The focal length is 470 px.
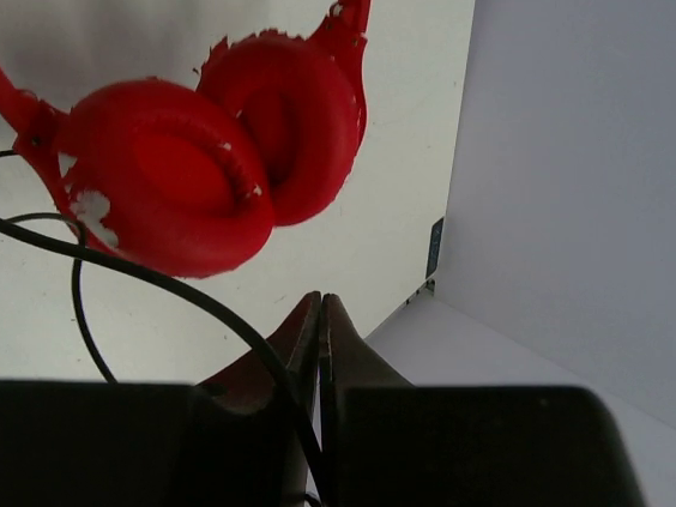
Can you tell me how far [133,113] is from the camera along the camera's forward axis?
0.538ft

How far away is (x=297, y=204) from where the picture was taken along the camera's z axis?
0.708 ft

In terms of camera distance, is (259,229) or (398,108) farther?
(398,108)

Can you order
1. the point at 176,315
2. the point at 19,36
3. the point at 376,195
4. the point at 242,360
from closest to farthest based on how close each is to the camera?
the point at 242,360
the point at 19,36
the point at 176,315
the point at 376,195

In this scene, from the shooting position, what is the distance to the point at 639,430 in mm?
631

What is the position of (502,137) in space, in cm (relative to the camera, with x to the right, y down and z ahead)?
(20.6, -14.6, 58.4)

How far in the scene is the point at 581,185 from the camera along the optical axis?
546mm

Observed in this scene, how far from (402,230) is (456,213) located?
0.414ft

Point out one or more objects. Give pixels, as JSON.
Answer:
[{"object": "cable", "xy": [171, 284]}]

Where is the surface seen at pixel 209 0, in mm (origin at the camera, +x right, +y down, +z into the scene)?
(-80, -157, 289)

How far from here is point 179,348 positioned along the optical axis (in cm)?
39.7

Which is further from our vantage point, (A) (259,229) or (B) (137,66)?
(B) (137,66)

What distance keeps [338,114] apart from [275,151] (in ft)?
0.108

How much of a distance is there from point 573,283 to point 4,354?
2.028ft

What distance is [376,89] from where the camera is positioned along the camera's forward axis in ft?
1.479

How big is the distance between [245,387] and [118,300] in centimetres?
29.2

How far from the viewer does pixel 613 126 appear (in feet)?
1.614

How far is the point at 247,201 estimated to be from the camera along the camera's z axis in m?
0.196
